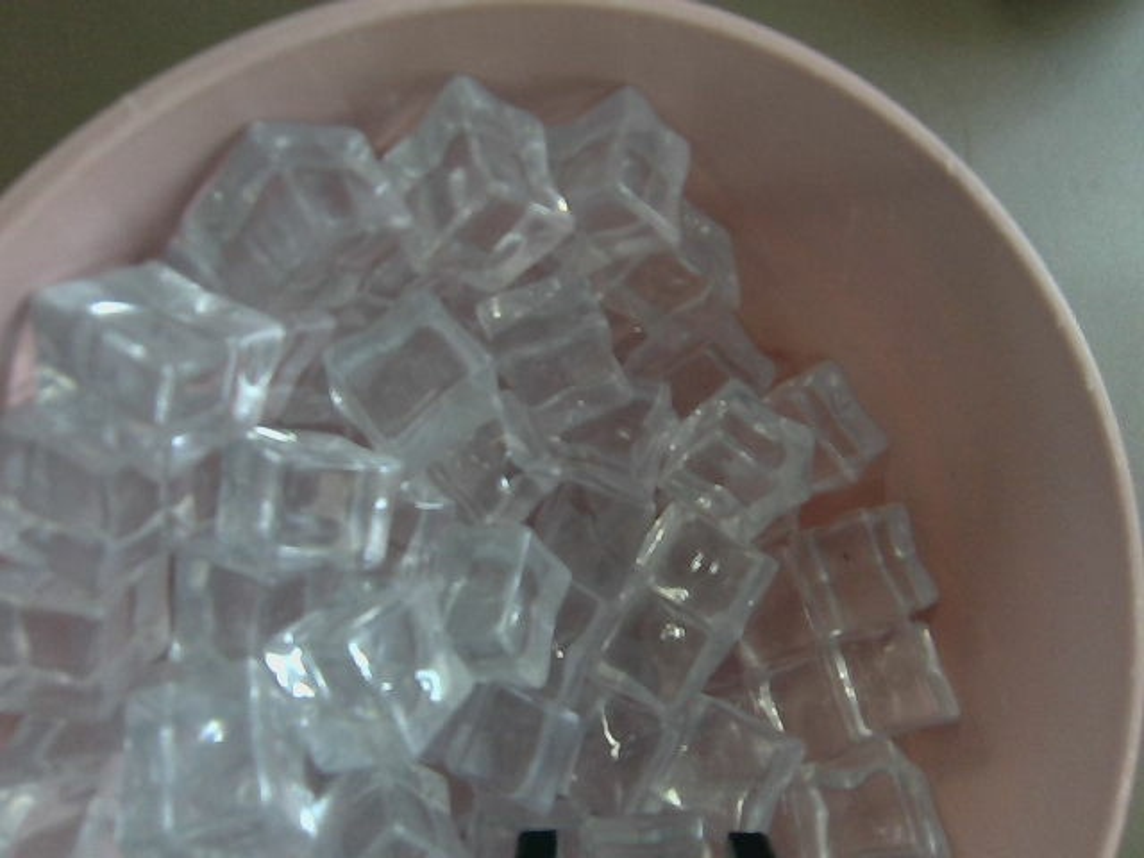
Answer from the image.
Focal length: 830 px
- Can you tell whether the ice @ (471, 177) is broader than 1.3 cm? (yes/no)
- yes
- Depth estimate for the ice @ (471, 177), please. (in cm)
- It's 13 cm away.
